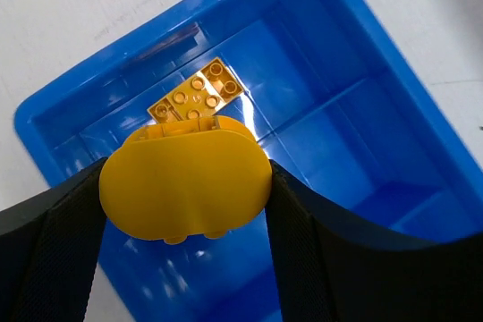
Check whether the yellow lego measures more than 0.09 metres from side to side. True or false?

false

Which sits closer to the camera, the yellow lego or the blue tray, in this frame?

the yellow lego

